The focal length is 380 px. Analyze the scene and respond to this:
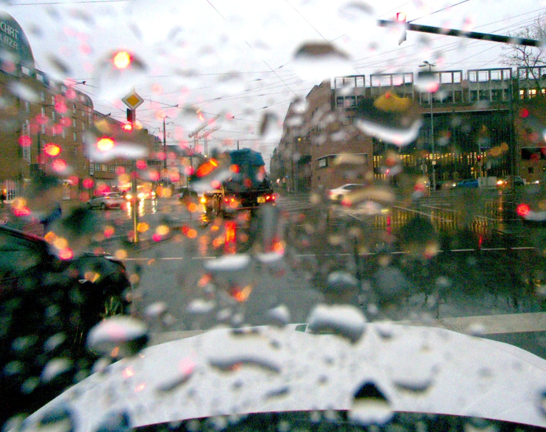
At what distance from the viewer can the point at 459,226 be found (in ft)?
127

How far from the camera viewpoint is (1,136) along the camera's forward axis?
59052 millimetres

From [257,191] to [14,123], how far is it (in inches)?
2312

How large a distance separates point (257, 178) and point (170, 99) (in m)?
8.92

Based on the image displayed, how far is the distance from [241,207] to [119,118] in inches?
326

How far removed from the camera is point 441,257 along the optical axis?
1557 inches

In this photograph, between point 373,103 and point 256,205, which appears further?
point 373,103

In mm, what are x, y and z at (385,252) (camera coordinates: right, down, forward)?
(2408, 761, 7945)

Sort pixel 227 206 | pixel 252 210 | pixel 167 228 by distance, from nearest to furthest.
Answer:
1. pixel 167 228
2. pixel 227 206
3. pixel 252 210

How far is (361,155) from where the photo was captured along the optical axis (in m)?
66.7

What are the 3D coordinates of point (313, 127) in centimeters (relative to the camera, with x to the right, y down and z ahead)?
(871, -1814, 7773)

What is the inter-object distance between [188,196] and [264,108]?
7.93 meters

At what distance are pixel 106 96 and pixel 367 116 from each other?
58.6 metres

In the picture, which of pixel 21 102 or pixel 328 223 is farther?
pixel 21 102

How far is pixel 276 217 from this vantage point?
19087mm

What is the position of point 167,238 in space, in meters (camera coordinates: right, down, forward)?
(-2.94, 0.61, 11.50)

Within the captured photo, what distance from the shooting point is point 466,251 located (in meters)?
7.64

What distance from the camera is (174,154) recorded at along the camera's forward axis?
37.6 ft

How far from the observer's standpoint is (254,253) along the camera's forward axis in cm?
1959

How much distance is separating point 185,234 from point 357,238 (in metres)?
5.43

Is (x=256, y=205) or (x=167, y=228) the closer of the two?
(x=167, y=228)

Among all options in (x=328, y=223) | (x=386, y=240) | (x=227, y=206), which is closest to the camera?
(x=386, y=240)

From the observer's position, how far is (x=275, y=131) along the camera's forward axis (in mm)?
19175
